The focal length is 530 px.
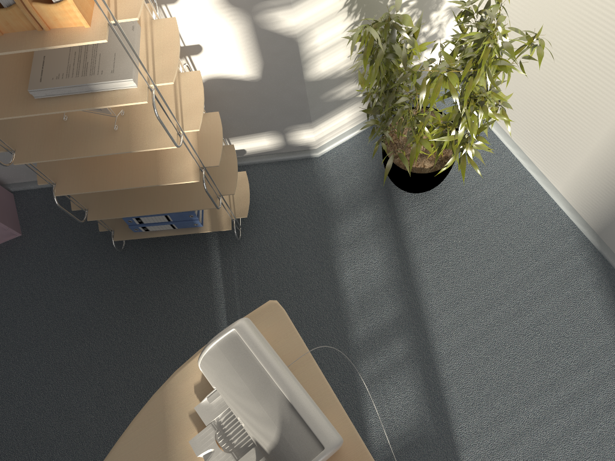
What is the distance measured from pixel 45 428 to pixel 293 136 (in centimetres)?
169

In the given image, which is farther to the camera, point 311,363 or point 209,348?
point 311,363

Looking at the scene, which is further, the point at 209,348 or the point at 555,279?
the point at 555,279

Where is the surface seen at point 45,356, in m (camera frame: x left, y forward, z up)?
(1.19, 2.41, -0.57)

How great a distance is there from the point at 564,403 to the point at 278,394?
4.42 ft

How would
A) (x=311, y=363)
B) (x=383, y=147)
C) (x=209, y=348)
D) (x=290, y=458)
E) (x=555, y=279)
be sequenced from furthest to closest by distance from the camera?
(x=555, y=279)
(x=383, y=147)
(x=311, y=363)
(x=209, y=348)
(x=290, y=458)

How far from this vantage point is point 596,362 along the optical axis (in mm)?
2170

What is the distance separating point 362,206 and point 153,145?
1.11m

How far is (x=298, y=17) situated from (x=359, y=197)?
0.96m

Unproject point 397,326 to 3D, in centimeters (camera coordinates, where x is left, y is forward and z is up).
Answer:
(-39, 230, -41)

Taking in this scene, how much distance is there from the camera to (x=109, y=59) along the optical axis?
4.90ft

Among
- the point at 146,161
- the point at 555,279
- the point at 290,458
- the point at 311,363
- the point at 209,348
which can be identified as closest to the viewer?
the point at 290,458

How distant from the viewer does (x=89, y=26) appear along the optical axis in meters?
1.26

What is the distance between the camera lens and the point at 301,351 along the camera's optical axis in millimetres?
1582

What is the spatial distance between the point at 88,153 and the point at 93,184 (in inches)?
10.7

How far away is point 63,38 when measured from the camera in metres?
1.26

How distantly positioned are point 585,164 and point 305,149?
123 cm

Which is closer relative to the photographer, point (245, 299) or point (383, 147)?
point (383, 147)

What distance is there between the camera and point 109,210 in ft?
7.26

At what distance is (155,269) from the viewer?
251 centimetres

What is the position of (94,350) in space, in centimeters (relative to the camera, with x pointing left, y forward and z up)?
(96, 240, -54)

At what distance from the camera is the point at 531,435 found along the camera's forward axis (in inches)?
82.6

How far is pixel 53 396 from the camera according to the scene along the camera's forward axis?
2.35 meters
